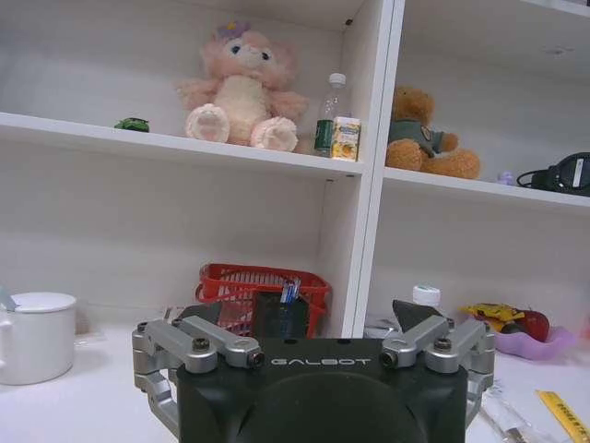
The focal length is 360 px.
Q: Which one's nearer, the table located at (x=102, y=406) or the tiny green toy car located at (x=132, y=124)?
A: the table
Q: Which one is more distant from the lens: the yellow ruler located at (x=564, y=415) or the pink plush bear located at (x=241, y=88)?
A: the pink plush bear
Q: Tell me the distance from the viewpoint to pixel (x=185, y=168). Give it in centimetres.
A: 78.8 cm
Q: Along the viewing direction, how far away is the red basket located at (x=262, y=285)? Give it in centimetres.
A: 63.5 cm
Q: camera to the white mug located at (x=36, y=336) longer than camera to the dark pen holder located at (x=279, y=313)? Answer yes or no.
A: no
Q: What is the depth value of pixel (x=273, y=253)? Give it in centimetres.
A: 83.2 cm
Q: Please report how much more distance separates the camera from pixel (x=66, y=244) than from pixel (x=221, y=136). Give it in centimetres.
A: 17.1 cm
